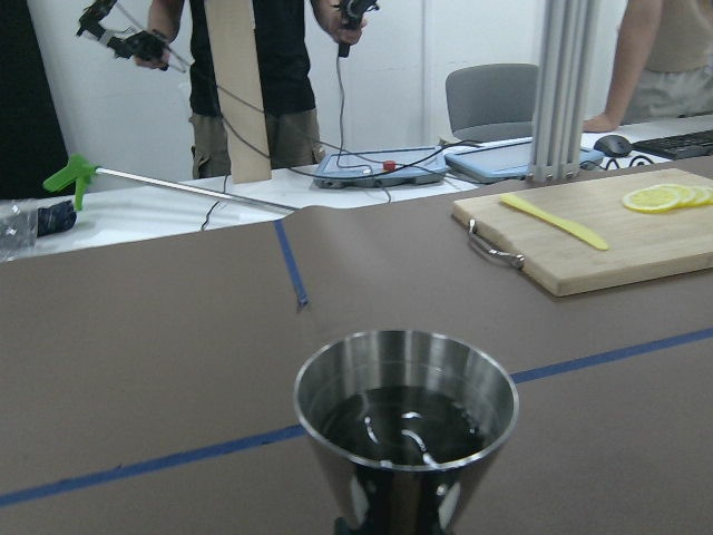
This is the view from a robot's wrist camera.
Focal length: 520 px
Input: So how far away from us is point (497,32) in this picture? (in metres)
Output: 2.588 m.
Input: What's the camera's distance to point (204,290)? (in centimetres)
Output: 51.5 cm.
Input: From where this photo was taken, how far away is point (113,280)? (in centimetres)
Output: 55.2 cm.
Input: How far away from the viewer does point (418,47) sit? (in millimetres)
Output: 2521 mm.
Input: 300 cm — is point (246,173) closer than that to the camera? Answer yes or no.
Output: Yes.
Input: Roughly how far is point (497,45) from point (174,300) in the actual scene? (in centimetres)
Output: 257.2 cm.
